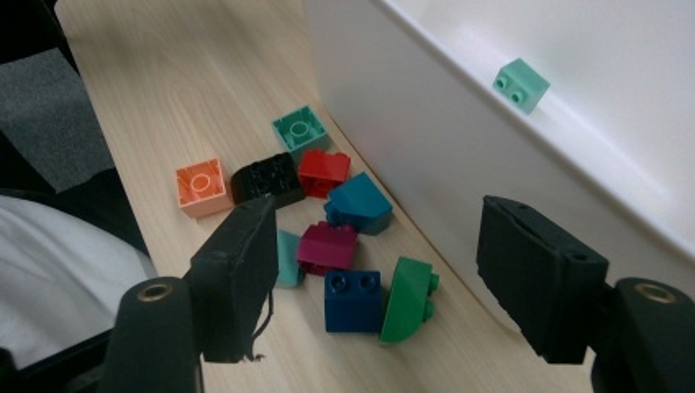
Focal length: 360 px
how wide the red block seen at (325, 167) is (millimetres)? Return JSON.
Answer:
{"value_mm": 32}
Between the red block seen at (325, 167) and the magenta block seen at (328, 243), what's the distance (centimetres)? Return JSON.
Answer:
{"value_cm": 5.2}
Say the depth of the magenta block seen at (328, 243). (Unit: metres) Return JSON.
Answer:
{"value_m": 0.210}
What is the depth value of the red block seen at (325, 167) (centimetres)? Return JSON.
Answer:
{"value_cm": 23.3}
